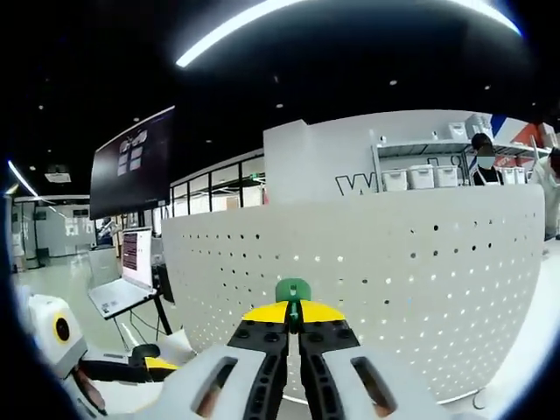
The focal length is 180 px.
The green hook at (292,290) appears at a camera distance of 12.1 centimetres.
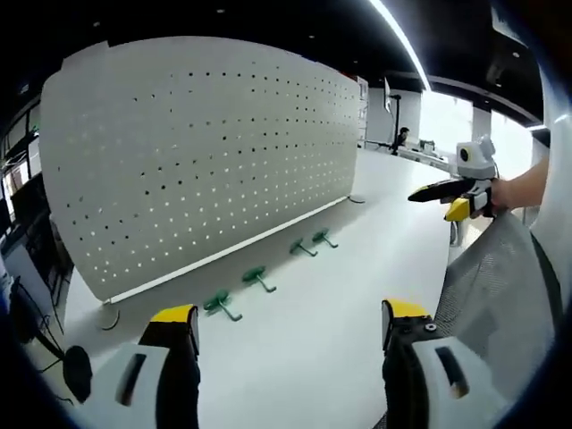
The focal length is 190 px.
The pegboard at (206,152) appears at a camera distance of 24.6 centimetres.
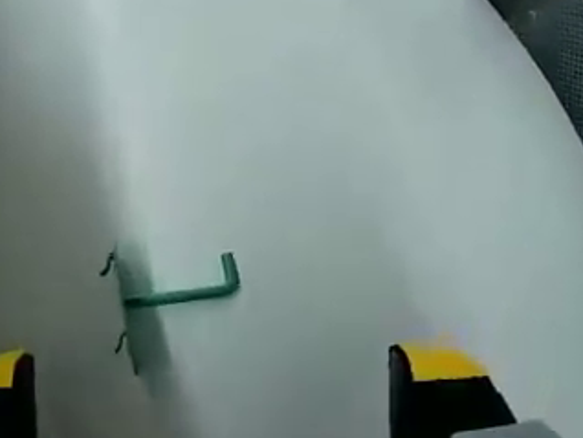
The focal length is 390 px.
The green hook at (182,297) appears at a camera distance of 13.0 centimetres.
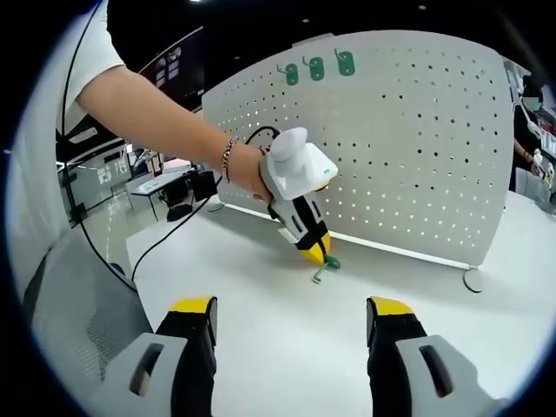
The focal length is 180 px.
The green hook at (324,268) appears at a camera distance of 28.2 centimetres.
